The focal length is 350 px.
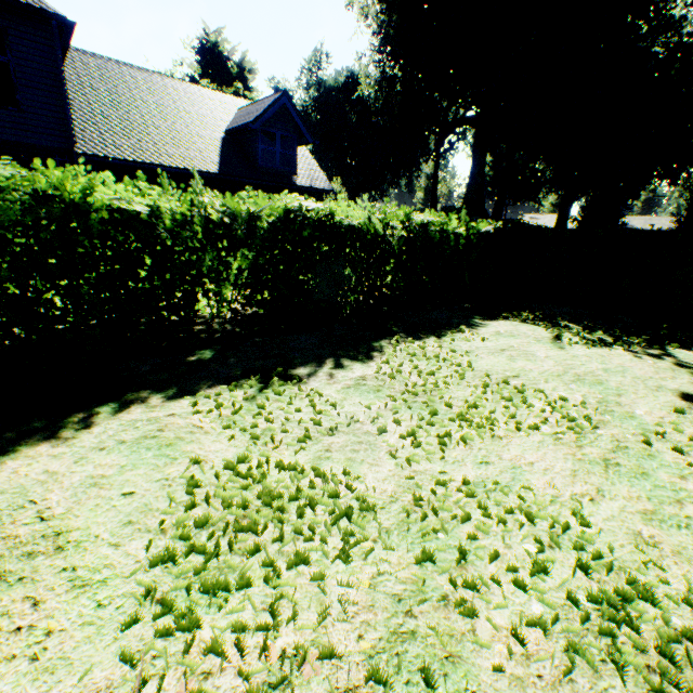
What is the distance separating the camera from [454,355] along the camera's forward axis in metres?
5.46

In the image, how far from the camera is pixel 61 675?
4.99ft

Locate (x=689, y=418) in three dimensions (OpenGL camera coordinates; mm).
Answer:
(4319, -908, -4367)

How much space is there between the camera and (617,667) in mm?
1708

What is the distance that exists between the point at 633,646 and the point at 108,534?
3114mm

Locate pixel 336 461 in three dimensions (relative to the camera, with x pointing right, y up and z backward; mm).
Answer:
(-98, -1099, -3301)

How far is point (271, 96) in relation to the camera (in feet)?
49.7

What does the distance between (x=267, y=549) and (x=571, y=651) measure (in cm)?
172

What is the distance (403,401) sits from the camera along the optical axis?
4480 mm

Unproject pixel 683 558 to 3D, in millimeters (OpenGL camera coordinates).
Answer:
(2413, -1514, -2479)

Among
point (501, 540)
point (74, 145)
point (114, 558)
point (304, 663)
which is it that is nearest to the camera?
point (304, 663)

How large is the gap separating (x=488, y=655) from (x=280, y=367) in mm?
3796

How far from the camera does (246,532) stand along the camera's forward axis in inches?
91.0

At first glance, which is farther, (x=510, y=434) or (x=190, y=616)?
(x=510, y=434)

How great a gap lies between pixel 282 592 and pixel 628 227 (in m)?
62.8

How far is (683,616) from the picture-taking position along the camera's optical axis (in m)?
2.10

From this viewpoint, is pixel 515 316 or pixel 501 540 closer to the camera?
pixel 501 540

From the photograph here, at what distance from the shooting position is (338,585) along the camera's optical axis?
2.05m

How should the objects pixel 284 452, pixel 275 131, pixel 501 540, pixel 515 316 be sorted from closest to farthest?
pixel 501 540, pixel 284 452, pixel 515 316, pixel 275 131

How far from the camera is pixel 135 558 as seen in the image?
2.07m

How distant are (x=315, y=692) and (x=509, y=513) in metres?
1.91

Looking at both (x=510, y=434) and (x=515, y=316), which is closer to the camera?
(x=510, y=434)

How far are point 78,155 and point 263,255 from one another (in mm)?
9632
